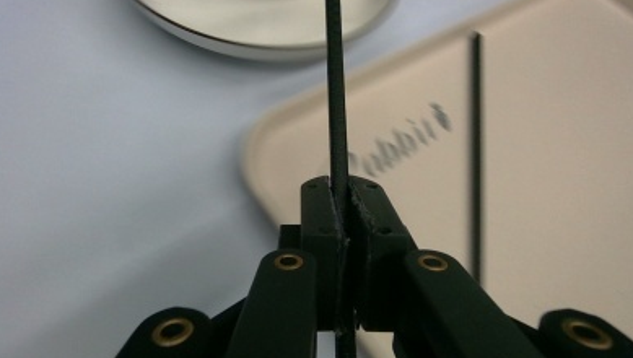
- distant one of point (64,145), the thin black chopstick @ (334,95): point (64,145)
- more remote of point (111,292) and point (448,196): point (448,196)
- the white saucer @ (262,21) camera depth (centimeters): 22
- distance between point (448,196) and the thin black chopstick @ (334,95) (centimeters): 11
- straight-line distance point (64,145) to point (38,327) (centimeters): 8
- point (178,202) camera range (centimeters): 17
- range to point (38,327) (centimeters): 13
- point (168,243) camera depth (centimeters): 16
